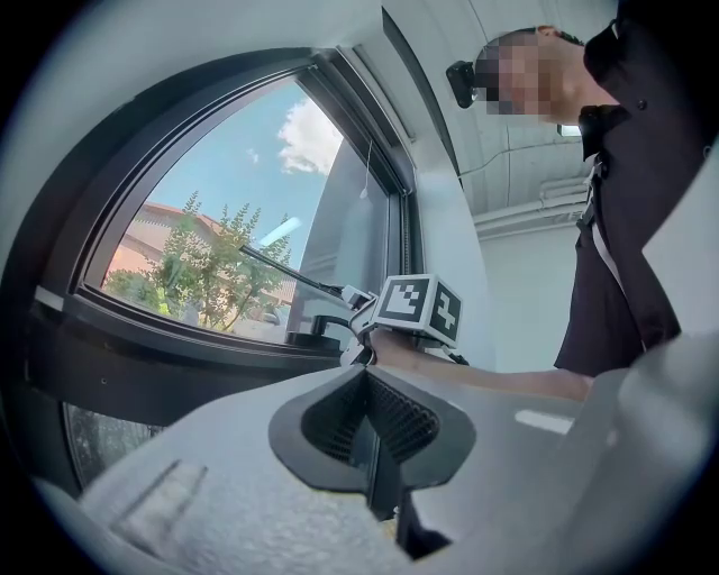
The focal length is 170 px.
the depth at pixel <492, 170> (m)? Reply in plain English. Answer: Pixel <492, 170> sits about 1.360 metres away.
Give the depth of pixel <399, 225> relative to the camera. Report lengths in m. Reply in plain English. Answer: About 0.698 metres.
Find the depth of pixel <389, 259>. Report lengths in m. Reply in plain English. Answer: Estimated at 0.662 metres.
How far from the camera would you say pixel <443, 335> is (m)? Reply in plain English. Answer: I'd say 0.162 metres.
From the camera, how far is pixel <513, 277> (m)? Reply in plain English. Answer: The camera is 1.625 metres from pixel <513, 277>.
